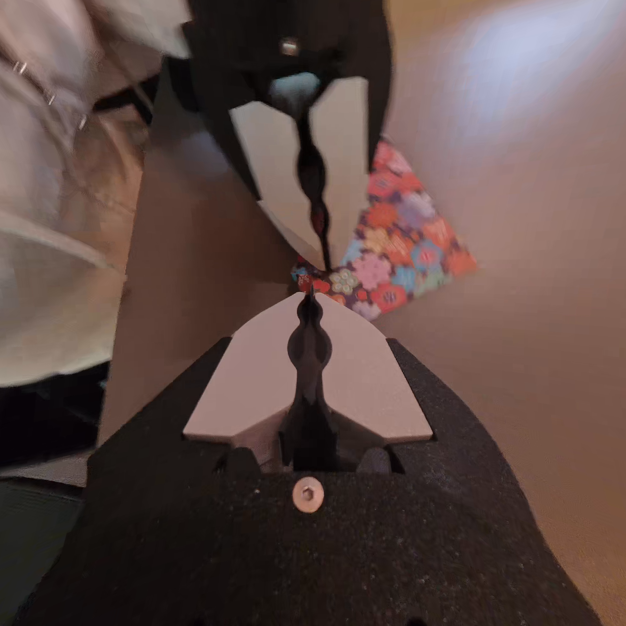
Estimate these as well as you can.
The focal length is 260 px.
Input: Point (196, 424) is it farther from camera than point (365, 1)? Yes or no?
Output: no
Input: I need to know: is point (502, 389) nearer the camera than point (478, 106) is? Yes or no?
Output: yes
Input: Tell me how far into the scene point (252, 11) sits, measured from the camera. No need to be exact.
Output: Approximately 4 inches.
